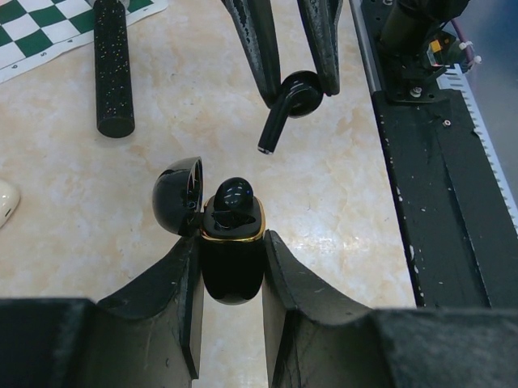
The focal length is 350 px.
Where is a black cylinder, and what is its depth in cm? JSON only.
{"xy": [116, 124], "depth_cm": 36.4}
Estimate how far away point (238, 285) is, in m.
0.114
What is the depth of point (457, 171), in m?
0.386
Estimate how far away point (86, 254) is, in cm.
32.5
